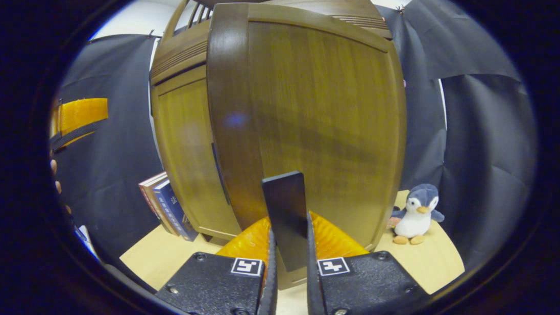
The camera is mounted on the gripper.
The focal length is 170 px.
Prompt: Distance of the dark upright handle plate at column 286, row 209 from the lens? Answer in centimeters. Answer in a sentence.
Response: Seen from the camera, the dark upright handle plate at column 286, row 209 lies at a depth of 11.5 centimeters.

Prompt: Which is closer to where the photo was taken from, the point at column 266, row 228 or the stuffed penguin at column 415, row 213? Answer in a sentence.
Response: Comparing the point at column 266, row 228 and the stuffed penguin at column 415, row 213, the smaller distance from the camera belongs to the point at column 266, row 228.

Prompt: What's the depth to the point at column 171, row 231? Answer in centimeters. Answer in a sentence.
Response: The camera is separated from the point at column 171, row 231 by 49.5 centimeters.

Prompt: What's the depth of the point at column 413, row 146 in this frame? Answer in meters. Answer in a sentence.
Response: In camera coordinates, the point at column 413, row 146 has a depth of 0.726 meters.

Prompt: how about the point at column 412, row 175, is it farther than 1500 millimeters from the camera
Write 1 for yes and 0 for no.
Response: 0

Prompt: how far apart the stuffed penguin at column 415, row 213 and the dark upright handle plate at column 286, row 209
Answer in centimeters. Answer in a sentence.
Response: The distance separating the stuffed penguin at column 415, row 213 and the dark upright handle plate at column 286, row 209 is roughly 45.0 centimeters.

